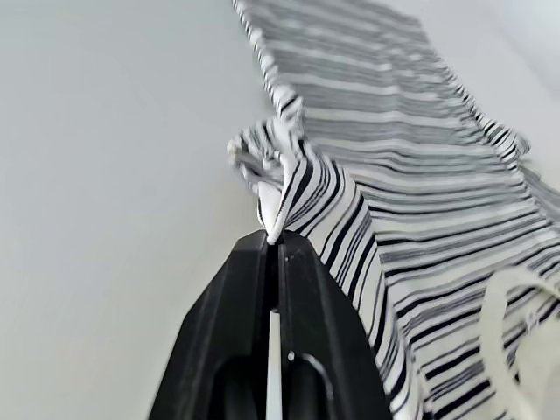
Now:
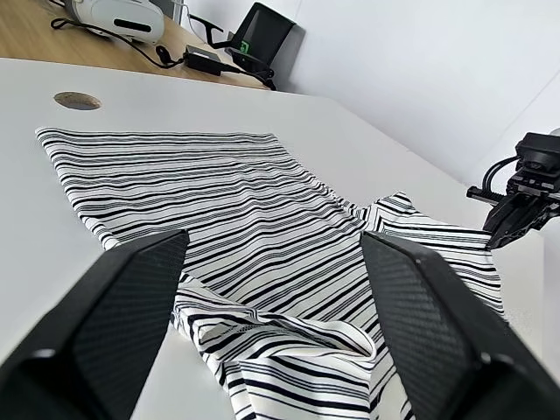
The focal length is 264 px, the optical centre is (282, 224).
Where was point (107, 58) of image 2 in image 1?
out of view
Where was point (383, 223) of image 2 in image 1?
[523, 144]
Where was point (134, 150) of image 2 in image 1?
out of view
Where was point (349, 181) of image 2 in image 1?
[488, 97]
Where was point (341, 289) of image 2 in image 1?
[464, 185]
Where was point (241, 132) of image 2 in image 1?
[386, 5]
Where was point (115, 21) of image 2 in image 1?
out of view
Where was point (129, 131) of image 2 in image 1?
out of view
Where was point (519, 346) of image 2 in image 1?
on the gripper
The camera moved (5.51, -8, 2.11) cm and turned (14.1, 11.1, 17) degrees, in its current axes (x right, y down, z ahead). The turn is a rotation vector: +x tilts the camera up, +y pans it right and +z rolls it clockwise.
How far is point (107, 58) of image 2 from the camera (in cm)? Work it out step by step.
Same point in image 1: out of view, so can't triangulate
Depth ≈ 51.1 cm
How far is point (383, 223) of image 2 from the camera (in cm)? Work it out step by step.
Same point in image 1: (523, 144)
Lens distortion: small
Corrected for the turn = (523, 144) rotated by (-14.1, -11.1, -17) degrees = (414, 169)
Disparity in y = 169 - 223 = -54 px
Pixels from centre = 169 - 224 = -55 px
Depth = (focal length * move down - pixels from centre * move ahead) / disparity = (264 * (-8) - (-55) * 2.11) / (-54) = (-2112 - (-116.05)) / (-54) = -1995.95 / (-54) = 37.0 cm
